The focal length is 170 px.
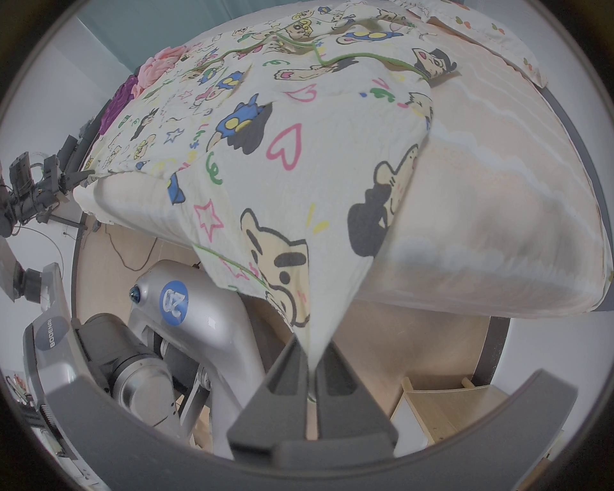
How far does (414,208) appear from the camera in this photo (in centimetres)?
7.5

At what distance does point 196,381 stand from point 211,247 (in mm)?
444

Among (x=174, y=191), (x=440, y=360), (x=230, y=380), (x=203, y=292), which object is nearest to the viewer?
(x=174, y=191)

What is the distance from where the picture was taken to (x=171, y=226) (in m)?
0.130

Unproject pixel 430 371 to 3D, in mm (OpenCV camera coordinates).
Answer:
(396, 403, 369)

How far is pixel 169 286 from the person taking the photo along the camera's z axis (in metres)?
0.294

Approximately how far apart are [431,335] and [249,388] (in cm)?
51.7

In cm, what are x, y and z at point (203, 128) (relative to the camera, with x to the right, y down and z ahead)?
(-7.9, -9.0, 9.8)

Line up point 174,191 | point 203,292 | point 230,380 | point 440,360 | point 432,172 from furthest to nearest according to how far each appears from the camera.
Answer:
point 440,360, point 203,292, point 230,380, point 174,191, point 432,172

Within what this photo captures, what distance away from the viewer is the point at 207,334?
0.855 feet

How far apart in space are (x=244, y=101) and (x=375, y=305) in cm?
52.5

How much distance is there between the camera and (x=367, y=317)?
0.452m

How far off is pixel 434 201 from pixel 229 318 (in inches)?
13.42

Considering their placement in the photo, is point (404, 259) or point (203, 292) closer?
point (404, 259)

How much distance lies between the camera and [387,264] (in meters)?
0.083

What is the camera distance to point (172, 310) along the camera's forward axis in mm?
274

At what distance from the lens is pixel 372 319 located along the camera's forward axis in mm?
448

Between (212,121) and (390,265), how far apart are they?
0.512 feet

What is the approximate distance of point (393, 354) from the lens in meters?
0.409

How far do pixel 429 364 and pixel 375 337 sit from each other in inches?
8.68

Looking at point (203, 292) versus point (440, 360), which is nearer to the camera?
point (203, 292)

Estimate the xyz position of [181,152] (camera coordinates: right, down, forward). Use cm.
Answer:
(-9.9, -7.3, 9.9)

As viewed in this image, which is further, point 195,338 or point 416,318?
point 416,318
